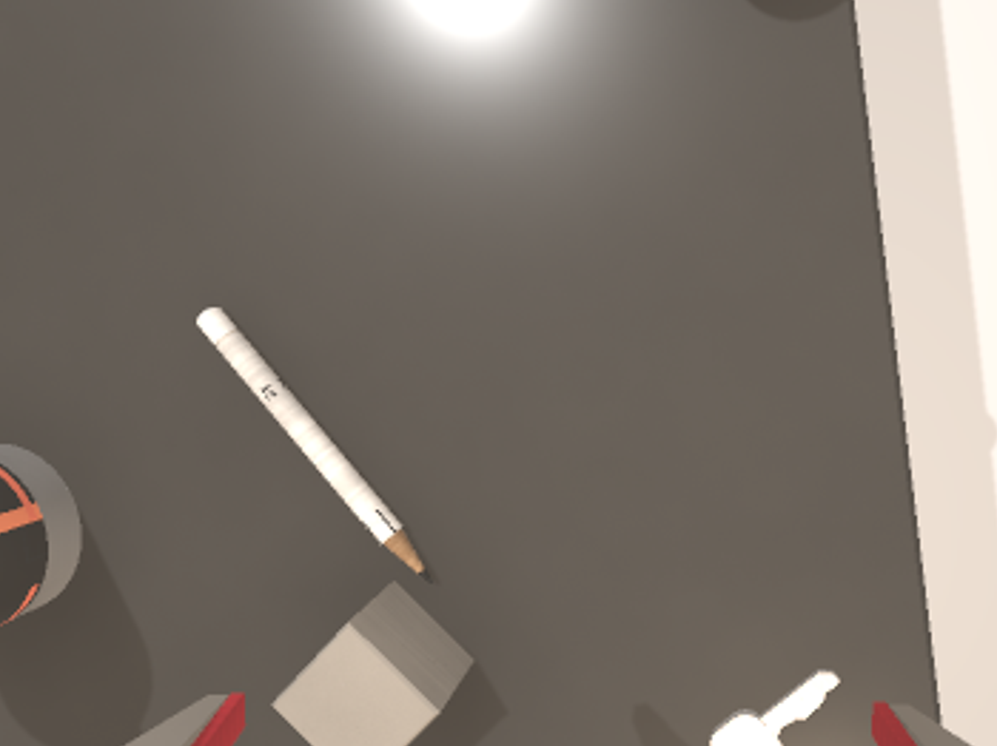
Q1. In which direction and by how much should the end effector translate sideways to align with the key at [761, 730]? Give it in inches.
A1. right by 2.4 in

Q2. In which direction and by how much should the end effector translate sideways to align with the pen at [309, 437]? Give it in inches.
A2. left by 3.2 in

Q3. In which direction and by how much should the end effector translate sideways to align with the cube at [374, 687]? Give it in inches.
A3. left by 2.1 in

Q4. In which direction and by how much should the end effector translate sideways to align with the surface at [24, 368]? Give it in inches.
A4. left by 7.3 in

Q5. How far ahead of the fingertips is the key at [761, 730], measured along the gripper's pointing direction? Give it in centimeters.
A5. 12.3 cm

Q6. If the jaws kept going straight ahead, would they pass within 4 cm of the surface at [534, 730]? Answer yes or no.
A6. no

